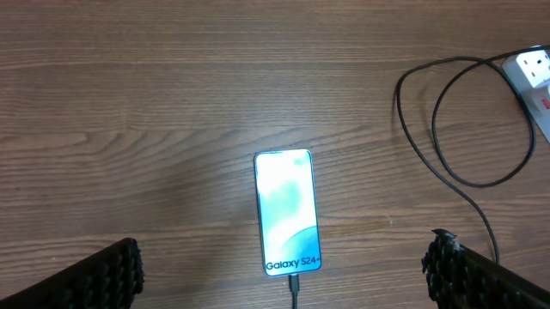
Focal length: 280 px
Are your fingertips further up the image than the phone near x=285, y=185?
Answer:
no
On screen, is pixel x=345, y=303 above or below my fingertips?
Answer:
below
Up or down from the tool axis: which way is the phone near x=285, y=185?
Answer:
down
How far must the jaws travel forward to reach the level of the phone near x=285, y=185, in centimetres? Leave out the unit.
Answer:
23.9
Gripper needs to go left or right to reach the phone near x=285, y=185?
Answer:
right
